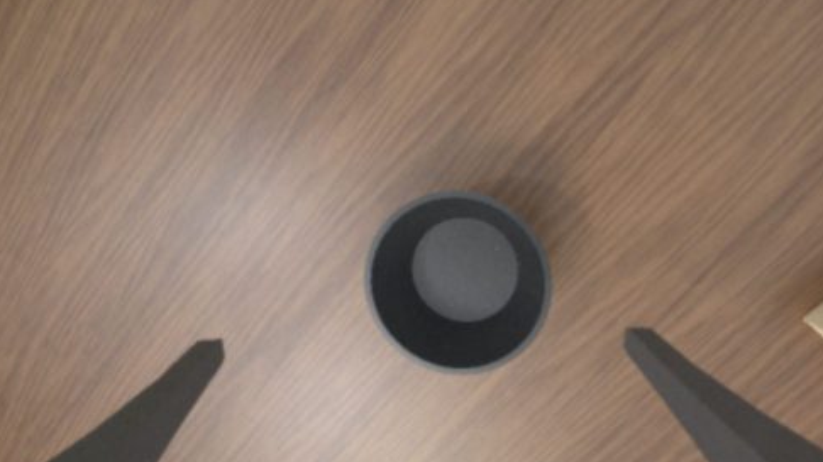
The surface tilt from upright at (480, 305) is 90°.
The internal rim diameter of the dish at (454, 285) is 5.3cm.
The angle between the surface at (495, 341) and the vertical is 21°.
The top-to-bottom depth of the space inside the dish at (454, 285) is 2.2cm.
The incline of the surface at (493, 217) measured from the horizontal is 67°.
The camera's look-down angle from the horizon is 75°.
